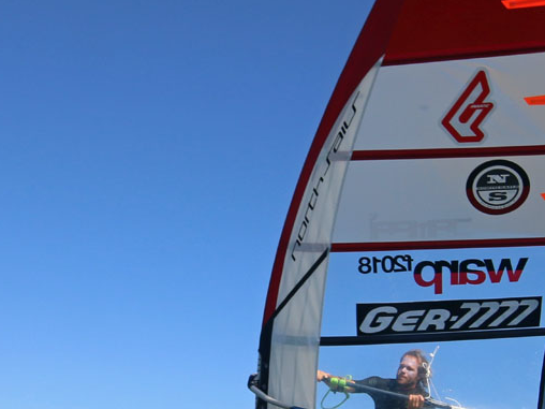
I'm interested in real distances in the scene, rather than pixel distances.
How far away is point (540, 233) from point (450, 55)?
178cm

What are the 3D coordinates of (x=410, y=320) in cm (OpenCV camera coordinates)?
(128, 107, 690)

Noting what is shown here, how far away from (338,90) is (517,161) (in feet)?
5.76

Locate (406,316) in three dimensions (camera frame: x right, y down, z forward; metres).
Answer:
(1.23, 1.03, 6.89)

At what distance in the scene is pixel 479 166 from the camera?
6.81 meters

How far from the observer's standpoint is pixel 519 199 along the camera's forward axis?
677 centimetres

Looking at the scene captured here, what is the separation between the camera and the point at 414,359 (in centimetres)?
700

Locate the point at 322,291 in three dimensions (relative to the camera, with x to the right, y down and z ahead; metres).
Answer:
(0.48, 0.83, 7.11)

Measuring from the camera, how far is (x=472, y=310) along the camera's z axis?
683 centimetres

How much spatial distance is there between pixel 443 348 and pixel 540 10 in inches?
122

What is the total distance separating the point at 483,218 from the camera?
6.78 m

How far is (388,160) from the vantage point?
6859mm

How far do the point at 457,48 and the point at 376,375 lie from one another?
3.05m

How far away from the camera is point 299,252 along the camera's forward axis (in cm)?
724

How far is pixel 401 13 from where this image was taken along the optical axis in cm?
681

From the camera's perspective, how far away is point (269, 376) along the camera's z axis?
7.36m

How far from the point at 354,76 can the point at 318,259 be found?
1.70 meters

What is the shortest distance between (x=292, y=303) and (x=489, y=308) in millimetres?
1850
